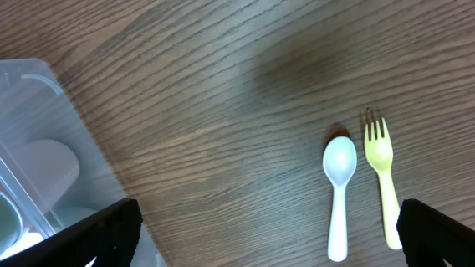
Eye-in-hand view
Question: Would a gripper nudging the white spoon @ (340, 152) straight to the image's vertical midline push it left or right?
Answer: left

Question: Swinging the camera to the left, is the white spoon @ (340, 152) lost from view later or earlier than the middle of the current shot?
Answer: earlier

